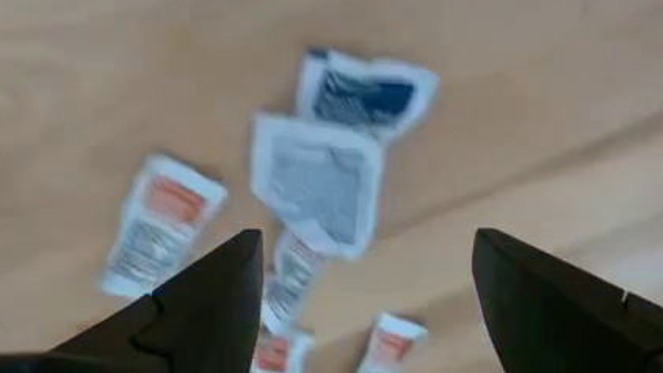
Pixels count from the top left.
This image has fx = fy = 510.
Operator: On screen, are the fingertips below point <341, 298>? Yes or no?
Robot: No.
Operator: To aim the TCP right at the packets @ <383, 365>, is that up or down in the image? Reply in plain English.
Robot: For the jaws to point directly at the packets @ <383, 365>, the camera frame direction is down.
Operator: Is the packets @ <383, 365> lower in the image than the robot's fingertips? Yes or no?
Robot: Yes.
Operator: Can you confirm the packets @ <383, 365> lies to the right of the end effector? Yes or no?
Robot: Yes
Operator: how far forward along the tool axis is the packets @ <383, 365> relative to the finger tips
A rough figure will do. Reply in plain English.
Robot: The packets @ <383, 365> lie ahead of the gripper tips, along the gripper axis, by 9 cm.
